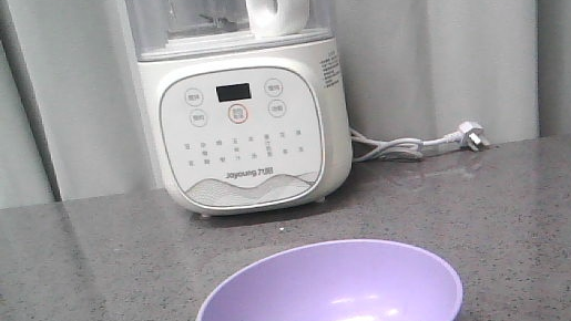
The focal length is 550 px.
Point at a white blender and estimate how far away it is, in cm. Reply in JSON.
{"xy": [237, 52], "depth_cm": 49.9}
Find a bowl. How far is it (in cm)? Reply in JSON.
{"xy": [348, 287], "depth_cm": 33.4}
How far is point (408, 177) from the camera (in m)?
0.635
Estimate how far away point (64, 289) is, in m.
0.466
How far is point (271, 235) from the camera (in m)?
0.521
